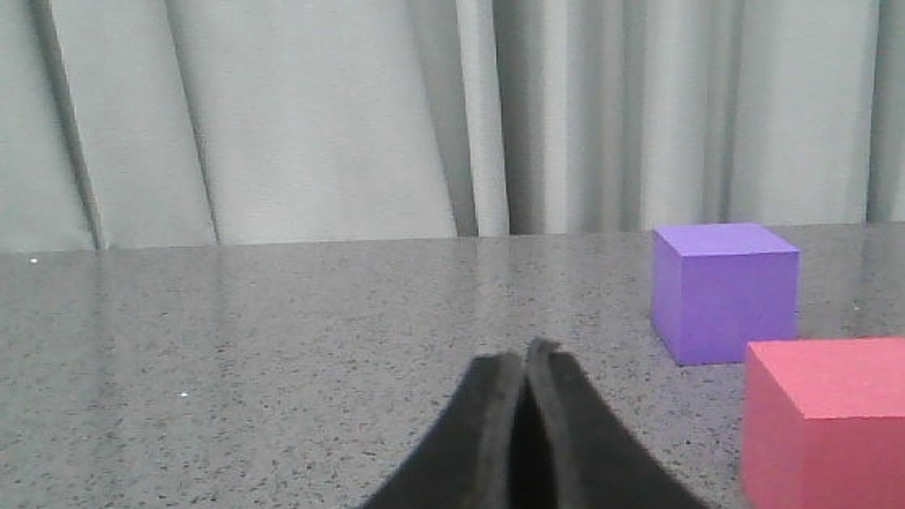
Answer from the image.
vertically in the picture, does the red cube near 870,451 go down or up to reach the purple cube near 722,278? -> up
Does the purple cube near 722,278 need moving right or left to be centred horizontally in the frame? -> left
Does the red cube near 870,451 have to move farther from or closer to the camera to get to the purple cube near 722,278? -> farther
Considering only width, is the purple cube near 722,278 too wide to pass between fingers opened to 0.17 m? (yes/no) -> no
